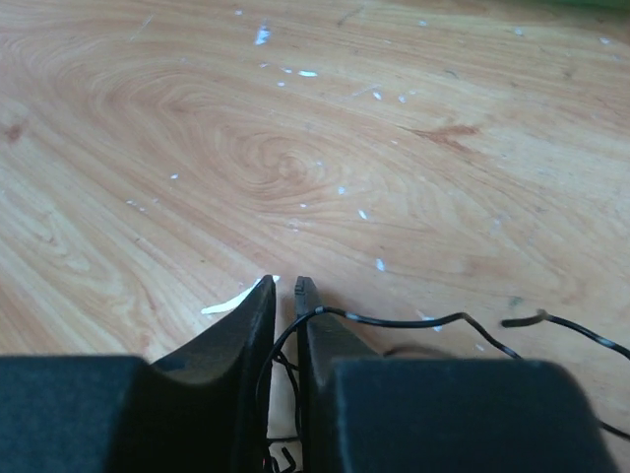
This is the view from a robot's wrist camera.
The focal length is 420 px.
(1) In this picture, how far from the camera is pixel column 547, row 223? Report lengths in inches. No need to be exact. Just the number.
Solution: 5
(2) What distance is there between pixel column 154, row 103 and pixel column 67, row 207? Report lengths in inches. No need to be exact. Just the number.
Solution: 3
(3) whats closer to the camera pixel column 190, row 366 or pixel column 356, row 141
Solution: pixel column 190, row 366
